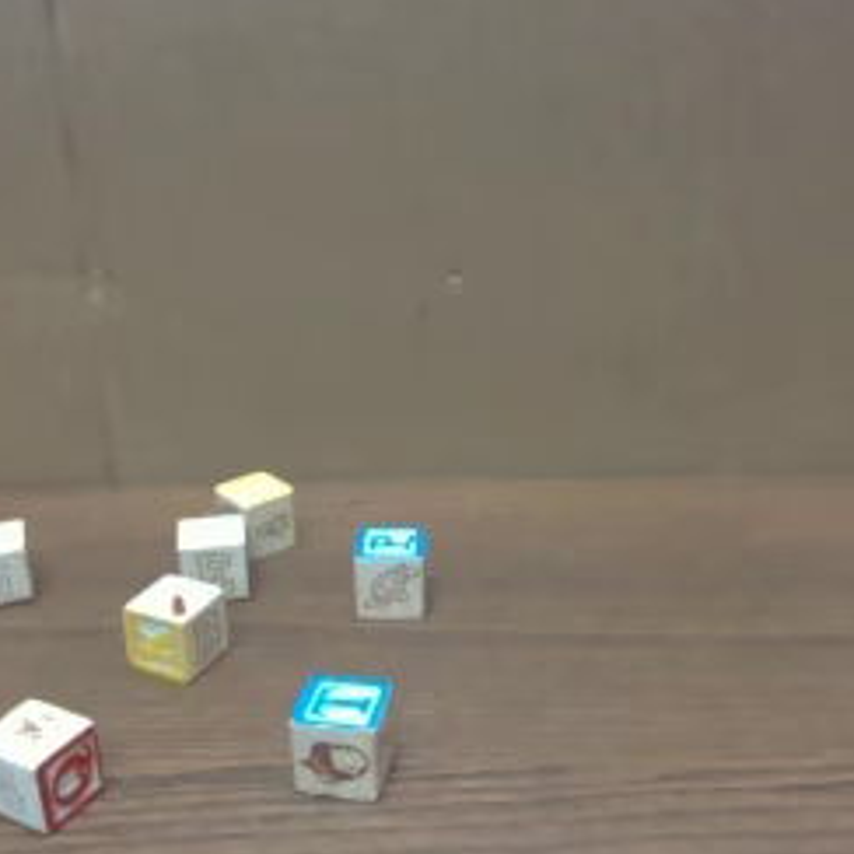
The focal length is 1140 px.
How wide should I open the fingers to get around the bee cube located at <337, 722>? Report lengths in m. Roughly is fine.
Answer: 0.03 meters
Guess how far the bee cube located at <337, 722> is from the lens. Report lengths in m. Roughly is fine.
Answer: 0.38 meters
